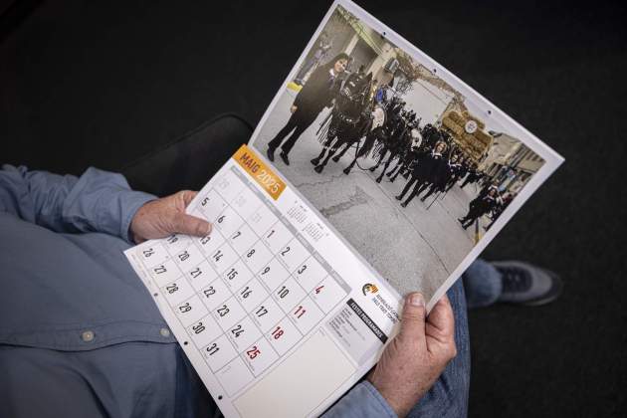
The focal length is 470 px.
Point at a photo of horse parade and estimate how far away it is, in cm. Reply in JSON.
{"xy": [392, 153], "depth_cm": 63.0}
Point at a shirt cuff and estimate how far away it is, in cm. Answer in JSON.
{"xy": [131, 210], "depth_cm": 76.7}
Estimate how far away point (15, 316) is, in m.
0.624
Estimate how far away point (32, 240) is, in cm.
69.0
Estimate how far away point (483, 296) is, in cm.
108.7
